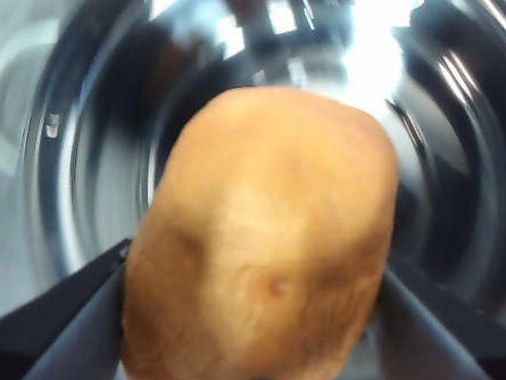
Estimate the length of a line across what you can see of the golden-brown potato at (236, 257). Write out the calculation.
Physical size: about 4.7 cm
Edges: (137, 233), (378, 293)
Size in pixels = sqrt((378 - 137)^2 + (293 - 233)^2) = 248 px
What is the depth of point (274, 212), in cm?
8.5
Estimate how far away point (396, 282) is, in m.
0.097
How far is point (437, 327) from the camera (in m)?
0.079
